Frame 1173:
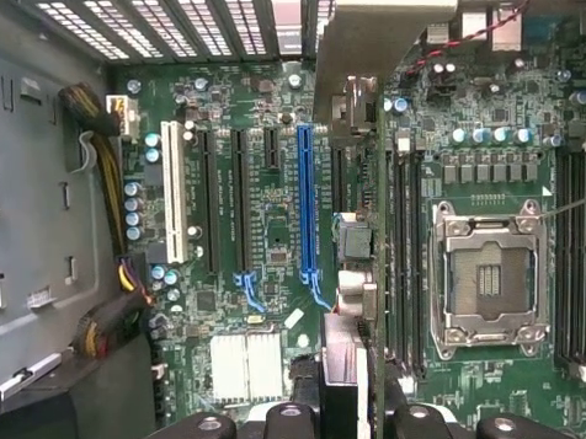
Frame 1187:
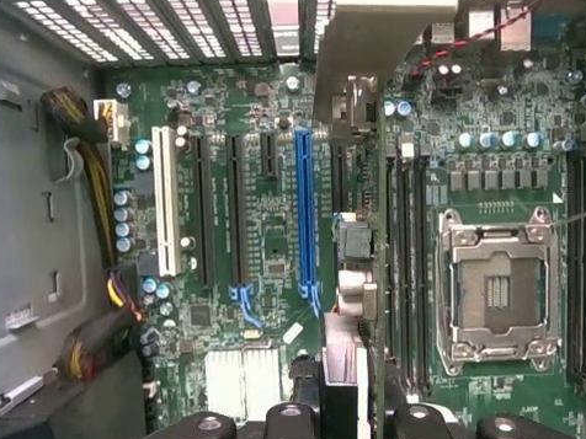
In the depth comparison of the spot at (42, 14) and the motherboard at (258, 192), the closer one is the spot at (42, 14).
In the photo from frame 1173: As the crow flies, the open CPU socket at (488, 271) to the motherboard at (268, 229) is 5.6 inches.
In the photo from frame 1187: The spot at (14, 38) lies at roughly 8.5 inches from the camera.
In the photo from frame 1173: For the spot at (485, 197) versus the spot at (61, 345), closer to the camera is the spot at (61, 345).
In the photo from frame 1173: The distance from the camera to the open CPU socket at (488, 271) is 11.9 inches.
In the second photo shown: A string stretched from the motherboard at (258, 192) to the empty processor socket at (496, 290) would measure 6.2 inches.
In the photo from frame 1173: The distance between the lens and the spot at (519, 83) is 11.8 inches.
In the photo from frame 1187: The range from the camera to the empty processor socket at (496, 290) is 11.3 inches.
